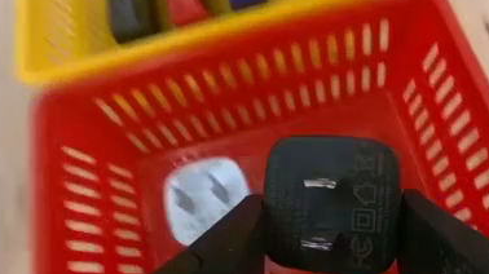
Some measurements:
Prompt: Edge to edge, how wide is the black plug adapter located at [331, 206] in inches?
Response: About 1.2 in.

Prompt: Length of the straight line joining the black plug adapter located at [331, 206] and the white adapter located at [203, 197] in inches?
Response: About 2.7 in.

Prompt: please estimate depth for the black plug adapter located at [331, 206]
In inches, please.
Response: About 3.7 in.

Prompt: what depth is the white adapter located at [203, 197] at
In inches, please.
Response: About 5.9 in.

